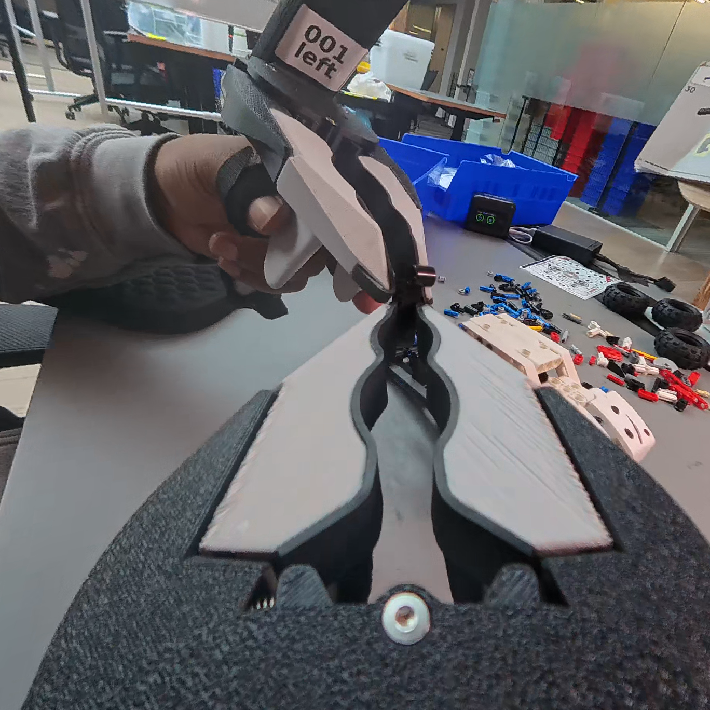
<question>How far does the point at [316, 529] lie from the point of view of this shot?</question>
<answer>It's 0.07 m away.</answer>
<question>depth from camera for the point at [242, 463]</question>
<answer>It's 0.08 m away.</answer>
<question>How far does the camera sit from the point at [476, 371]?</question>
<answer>It's roughly 0.10 m from the lens.</answer>
